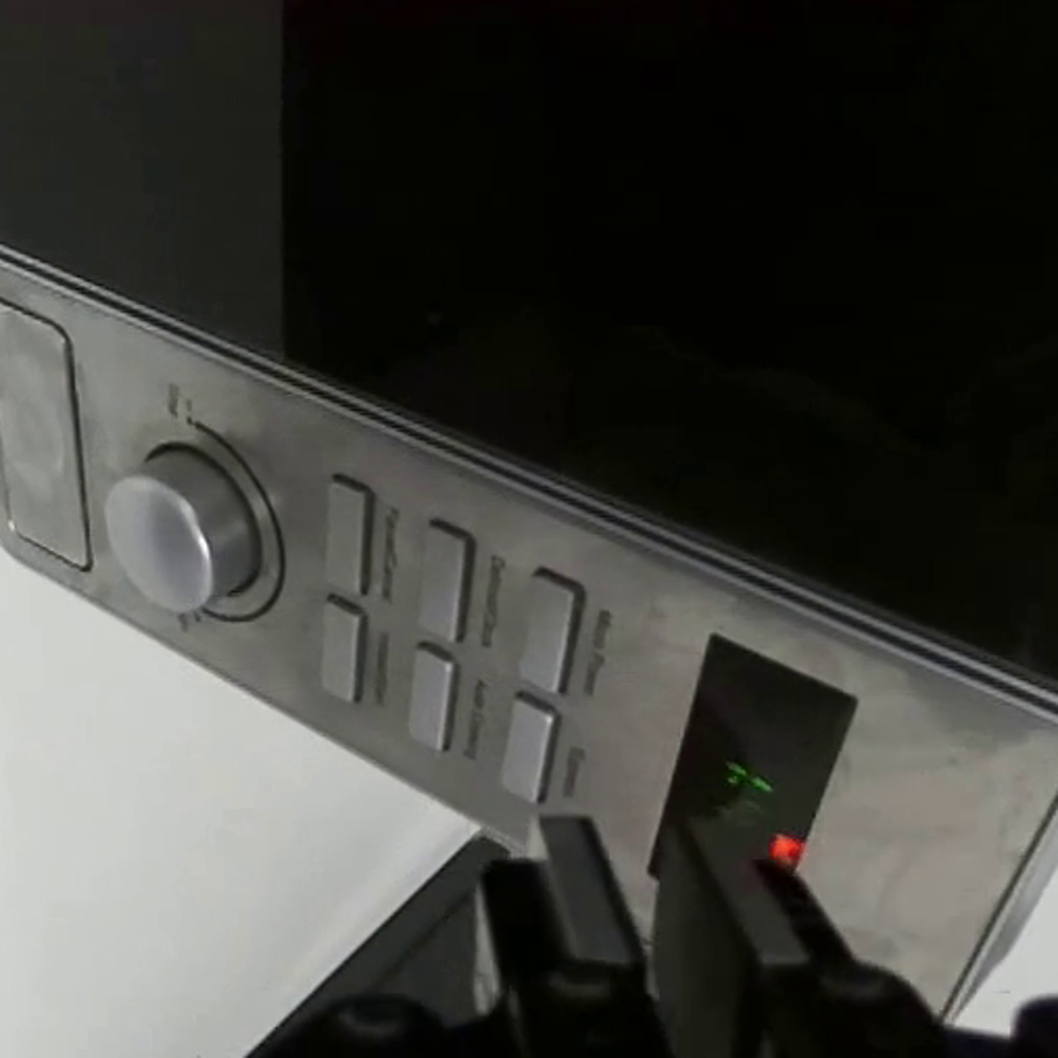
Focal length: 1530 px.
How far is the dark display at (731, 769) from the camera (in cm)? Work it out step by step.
Physical size ≈ 2.3 cm
Endpoints: (681, 755), (823, 796)
Size in pixels = √((823 - 681)² + (796 - 755)²) = 148 px
Distance = focal length · physical size / size in pixels = 1530 · 2.3 / 148 = 23.8 cm
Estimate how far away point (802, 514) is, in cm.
20.3
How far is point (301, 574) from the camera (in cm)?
27.7
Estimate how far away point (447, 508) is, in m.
0.245
